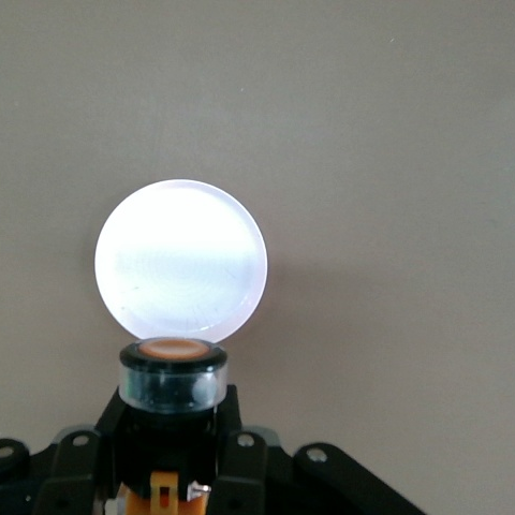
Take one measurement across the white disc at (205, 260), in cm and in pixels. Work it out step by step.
Actual span ≈ 18.4 cm
Opposite edges: (95, 254), (267, 264)
Span in pixels = √((267 - 95)² + (264 - 254)²) = 172 px
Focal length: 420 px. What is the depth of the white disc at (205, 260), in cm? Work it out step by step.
Distance from the camera = focal length · actual span / span in pixels = 420 · 18.4 / 172 = 44.9 cm
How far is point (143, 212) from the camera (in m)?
0.448
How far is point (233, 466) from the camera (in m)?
0.106
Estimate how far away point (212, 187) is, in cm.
43.4
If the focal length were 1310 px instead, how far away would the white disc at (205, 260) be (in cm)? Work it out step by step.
Distance from the camera = focal length · actual span / span in pixels = 1310 · 18.4 / 172 = 140.1 cm
